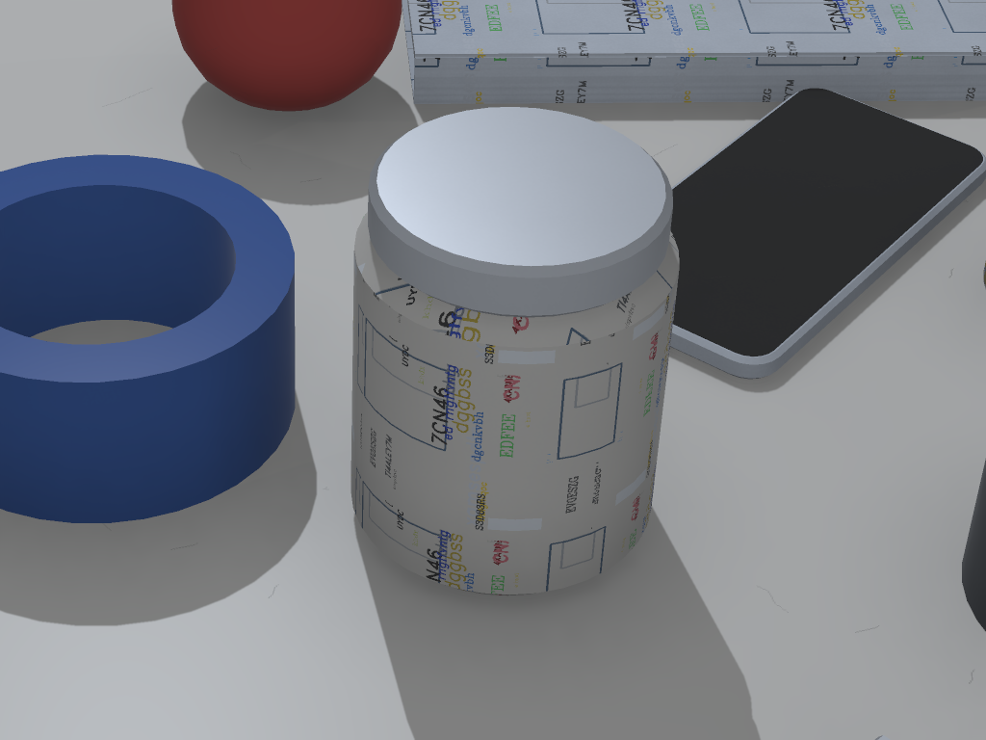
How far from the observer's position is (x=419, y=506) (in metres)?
0.599

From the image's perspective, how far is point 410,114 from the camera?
80.5 cm

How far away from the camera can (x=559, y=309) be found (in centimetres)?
55.9

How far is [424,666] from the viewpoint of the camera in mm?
595

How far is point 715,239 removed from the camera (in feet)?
2.424

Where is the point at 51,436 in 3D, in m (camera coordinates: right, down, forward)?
(-0.115, 0.017, 0.614)

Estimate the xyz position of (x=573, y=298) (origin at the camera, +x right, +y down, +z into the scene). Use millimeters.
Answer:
(19, -17, 558)

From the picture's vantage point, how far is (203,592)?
61.3 centimetres

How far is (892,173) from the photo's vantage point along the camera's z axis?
0.774 m

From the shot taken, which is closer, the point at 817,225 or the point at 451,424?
the point at 451,424

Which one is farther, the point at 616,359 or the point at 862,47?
the point at 862,47

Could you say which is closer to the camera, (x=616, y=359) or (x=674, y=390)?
(x=616, y=359)

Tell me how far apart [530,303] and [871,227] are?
0.735ft

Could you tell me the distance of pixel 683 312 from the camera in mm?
707

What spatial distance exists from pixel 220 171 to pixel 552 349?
0.241 m

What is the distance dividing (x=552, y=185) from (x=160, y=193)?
0.475ft

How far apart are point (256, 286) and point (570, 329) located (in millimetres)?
114
